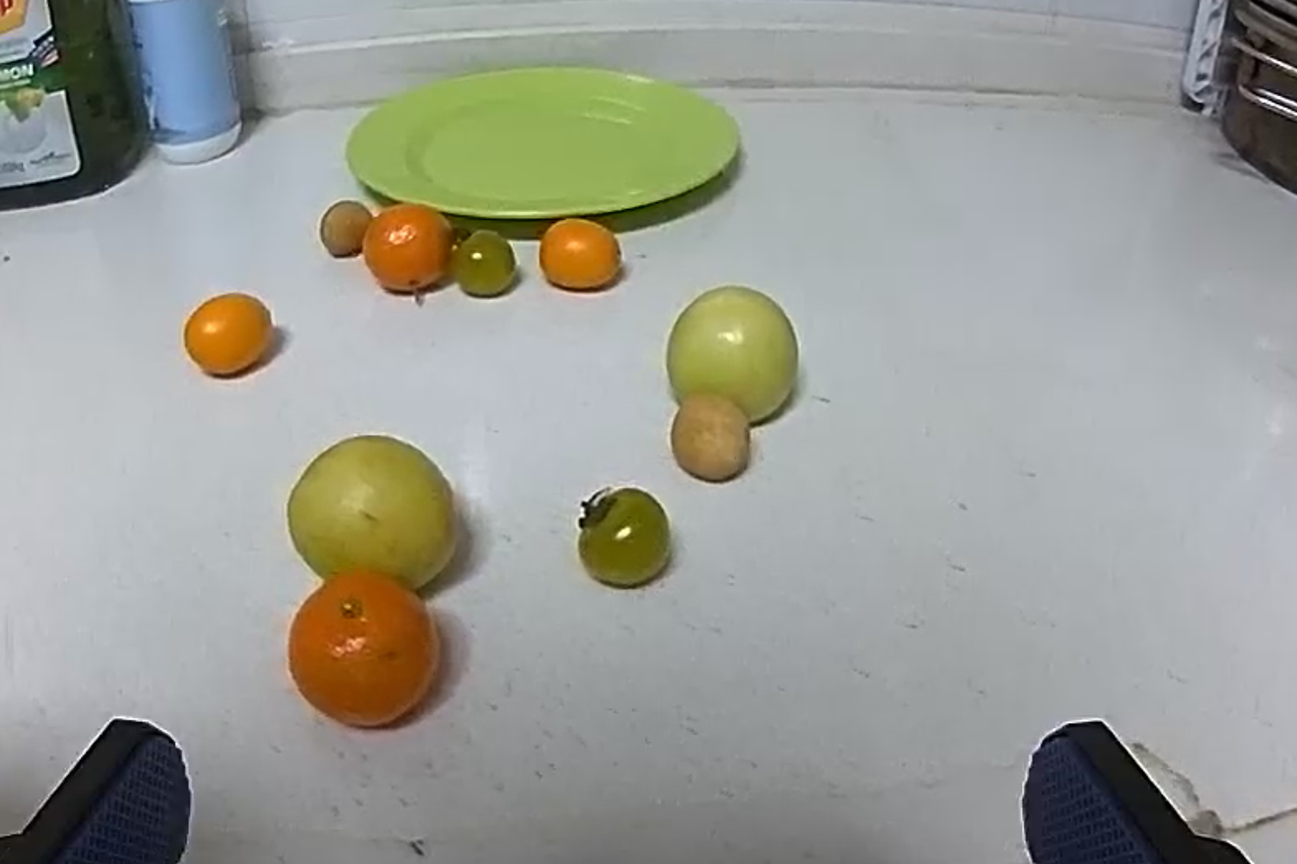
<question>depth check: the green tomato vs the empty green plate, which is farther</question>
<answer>the empty green plate</answer>
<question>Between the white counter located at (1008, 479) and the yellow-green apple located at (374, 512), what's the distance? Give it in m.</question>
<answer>0.229 m</answer>
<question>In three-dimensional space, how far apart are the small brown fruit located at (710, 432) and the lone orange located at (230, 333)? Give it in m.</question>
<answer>0.201 m</answer>
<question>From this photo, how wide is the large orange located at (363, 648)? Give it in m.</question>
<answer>0.043 m</answer>
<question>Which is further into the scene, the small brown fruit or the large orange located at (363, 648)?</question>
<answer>the small brown fruit</answer>
